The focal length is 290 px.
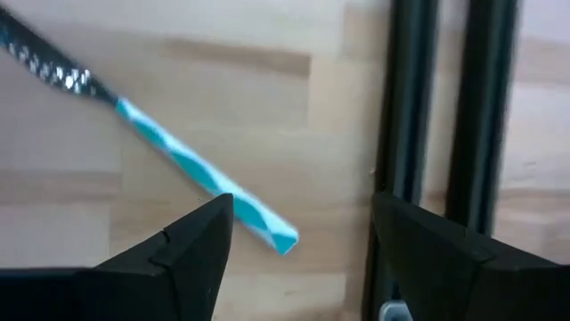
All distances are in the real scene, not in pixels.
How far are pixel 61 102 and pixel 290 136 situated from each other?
0.123 metres

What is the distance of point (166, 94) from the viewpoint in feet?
0.522

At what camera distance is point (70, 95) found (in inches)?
5.90

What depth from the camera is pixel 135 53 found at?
0.155 m

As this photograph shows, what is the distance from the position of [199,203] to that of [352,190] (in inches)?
3.67

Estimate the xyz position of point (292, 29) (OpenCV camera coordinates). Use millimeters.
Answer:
(5, -75, 171)

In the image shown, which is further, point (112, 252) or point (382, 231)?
point (112, 252)

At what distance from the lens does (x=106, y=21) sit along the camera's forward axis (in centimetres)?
15.1

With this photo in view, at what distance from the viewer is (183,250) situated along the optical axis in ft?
0.215

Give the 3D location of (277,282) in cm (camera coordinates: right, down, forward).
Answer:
(-0.4, 7.6, 17.7)

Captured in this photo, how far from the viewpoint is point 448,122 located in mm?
194

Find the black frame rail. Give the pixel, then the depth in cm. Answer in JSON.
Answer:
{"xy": [478, 134], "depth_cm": 18.3}

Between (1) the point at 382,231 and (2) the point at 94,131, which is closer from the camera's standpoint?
(1) the point at 382,231

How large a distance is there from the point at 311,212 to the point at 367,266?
5.2 centimetres

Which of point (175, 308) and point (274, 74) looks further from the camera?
point (274, 74)

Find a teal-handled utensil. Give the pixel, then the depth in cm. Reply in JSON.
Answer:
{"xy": [200, 174], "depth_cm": 15.9}

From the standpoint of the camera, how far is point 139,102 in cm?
15.6

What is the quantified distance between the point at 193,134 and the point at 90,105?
55mm

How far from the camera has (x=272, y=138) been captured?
0.564 feet
